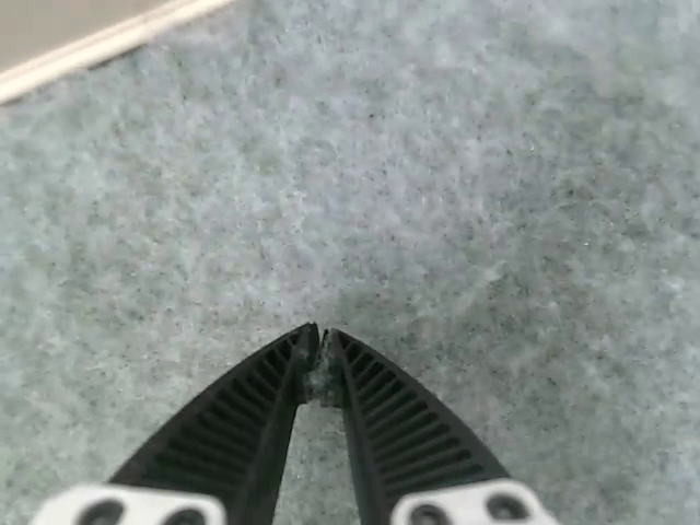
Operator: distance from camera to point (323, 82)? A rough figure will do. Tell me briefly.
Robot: The distance from the camera to point (323, 82) is 14cm.
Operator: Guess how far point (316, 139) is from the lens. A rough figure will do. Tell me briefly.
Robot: The depth of point (316, 139) is 14cm.
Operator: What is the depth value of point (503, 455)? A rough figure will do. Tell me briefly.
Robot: Along the camera's viewing axis, point (503, 455) is 13cm out.
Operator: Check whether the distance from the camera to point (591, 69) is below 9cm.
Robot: no
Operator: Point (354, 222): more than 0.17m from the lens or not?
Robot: no
